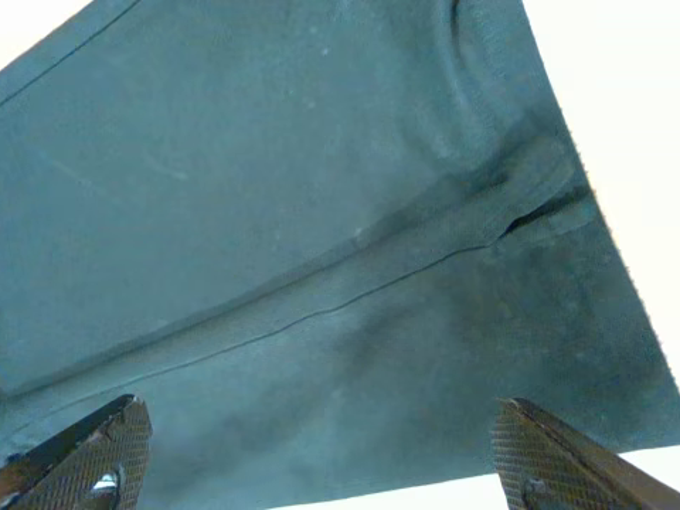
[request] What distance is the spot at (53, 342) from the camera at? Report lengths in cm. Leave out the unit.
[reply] 30.5
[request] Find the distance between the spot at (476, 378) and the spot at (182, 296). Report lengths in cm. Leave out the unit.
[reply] 16.9
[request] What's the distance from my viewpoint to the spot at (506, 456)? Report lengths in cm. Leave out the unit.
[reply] 9.3
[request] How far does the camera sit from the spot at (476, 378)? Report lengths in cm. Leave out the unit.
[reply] 22.9
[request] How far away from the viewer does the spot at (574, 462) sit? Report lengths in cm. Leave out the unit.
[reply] 6.9
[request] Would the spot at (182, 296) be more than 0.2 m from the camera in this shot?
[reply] yep
